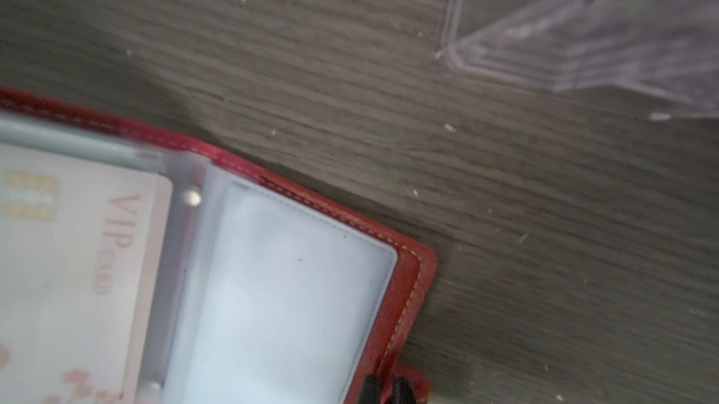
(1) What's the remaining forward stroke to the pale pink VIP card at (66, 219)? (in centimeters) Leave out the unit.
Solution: 0.7
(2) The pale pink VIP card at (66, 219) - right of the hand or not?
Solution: Nope.
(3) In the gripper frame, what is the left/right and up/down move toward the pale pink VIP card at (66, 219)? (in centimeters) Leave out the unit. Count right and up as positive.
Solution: (-7.8, 5.3)
